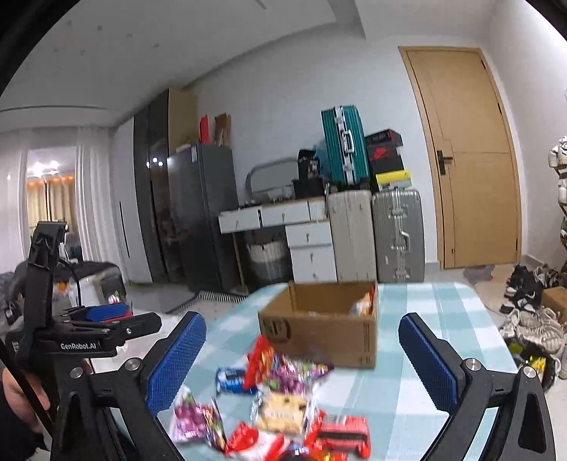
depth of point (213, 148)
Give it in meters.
Approx. 2.400m

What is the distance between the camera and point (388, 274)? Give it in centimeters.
Approx. 165.6cm

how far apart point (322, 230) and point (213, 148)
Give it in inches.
Approx. 59.4in

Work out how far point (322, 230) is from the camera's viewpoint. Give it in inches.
Approx. 72.6in

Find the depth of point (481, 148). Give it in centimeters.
Approx. 157.1cm

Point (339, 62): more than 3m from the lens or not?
Nope

